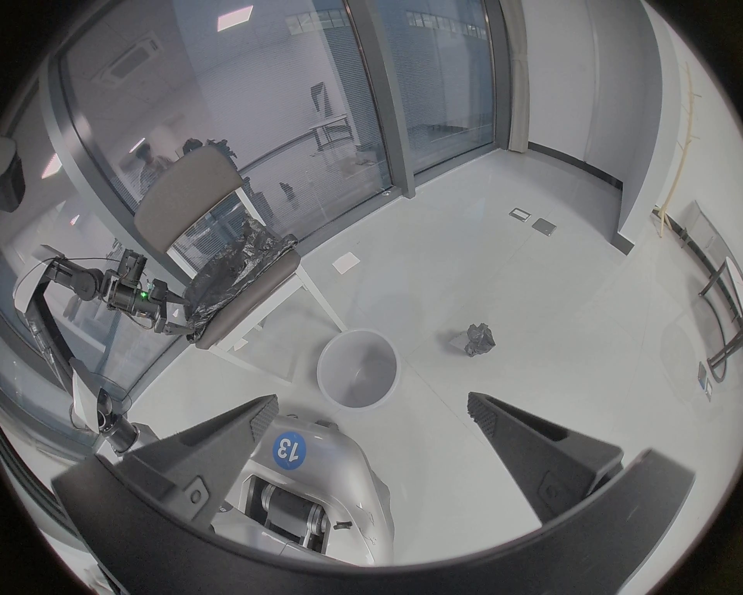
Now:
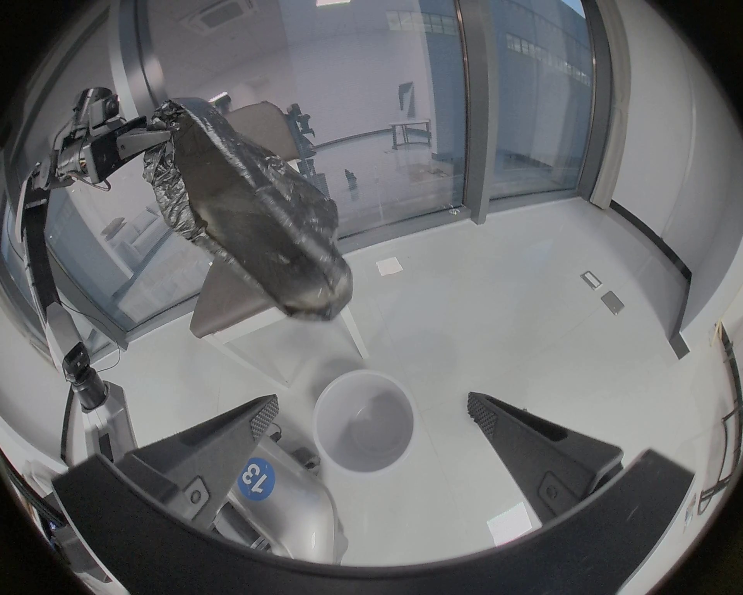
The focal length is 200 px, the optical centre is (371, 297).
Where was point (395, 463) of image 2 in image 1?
[392, 389]
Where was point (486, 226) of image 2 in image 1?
[418, 198]
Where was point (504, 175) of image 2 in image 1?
[426, 148]
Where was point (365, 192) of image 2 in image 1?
[304, 198]
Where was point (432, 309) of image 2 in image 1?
[389, 277]
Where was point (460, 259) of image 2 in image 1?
[402, 231]
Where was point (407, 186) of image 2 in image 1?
[339, 182]
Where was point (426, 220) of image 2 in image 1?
[364, 207]
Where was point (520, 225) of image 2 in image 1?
[448, 187]
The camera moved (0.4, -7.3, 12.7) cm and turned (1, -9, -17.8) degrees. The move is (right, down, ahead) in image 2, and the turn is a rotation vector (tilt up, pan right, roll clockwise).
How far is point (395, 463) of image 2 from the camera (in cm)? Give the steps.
In image 1: (392, 389)
Lens distortion: too large to triangulate
Estimated depth ≈ 31.5 cm
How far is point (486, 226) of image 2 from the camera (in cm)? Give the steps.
In image 1: (418, 198)
Lens distortion: too large to triangulate
Estimated depth ≈ 112.4 cm
